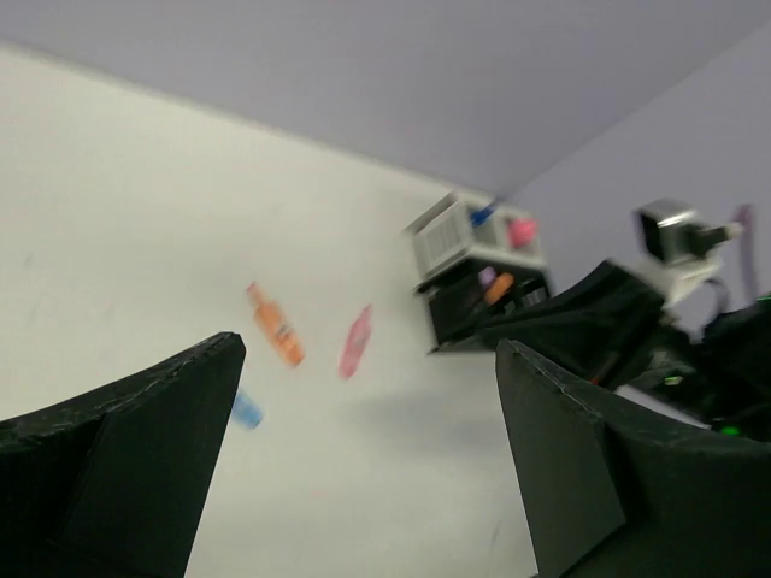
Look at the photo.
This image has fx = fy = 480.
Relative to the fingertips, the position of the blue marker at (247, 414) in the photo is lower.
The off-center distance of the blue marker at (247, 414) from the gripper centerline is 149 mm left.
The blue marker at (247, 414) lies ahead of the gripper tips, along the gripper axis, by 147 mm.
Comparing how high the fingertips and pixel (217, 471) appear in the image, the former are higher.
